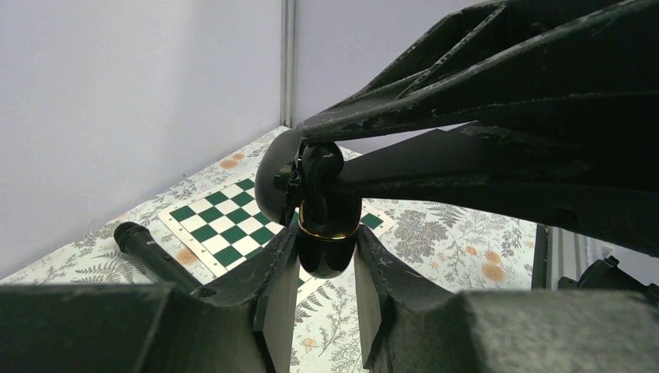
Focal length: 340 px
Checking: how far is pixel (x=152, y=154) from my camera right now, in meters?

Roughly 0.647 meters.

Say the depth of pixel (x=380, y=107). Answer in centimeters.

Roughly 9.9 centimeters.

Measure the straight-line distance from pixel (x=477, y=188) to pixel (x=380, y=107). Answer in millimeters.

Roughly 38 millimeters.

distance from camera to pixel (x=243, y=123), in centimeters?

Roughly 85.0 centimeters.

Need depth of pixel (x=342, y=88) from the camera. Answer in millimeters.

Roughly 874 millimeters.

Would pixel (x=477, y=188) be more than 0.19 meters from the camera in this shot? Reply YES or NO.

NO.

